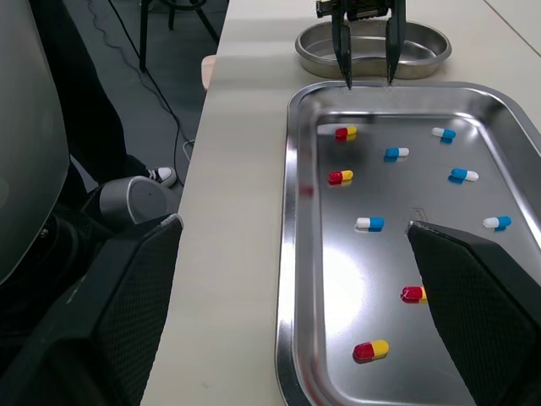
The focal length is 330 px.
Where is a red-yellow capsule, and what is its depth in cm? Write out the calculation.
Location: (344, 134)
Endpoints: (335, 134), (356, 134)
Span in pixels = 356 - 335 = 21 px
Physical span ≈ 2.1 cm
Distance from the camera = focal length · physical span / span in pixels = 330 · 2.1 / 21 = 33.0 cm
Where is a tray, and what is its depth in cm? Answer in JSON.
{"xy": [344, 275], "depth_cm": 22.3}
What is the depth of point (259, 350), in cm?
19.5
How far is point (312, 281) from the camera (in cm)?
21.9
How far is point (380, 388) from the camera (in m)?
0.179
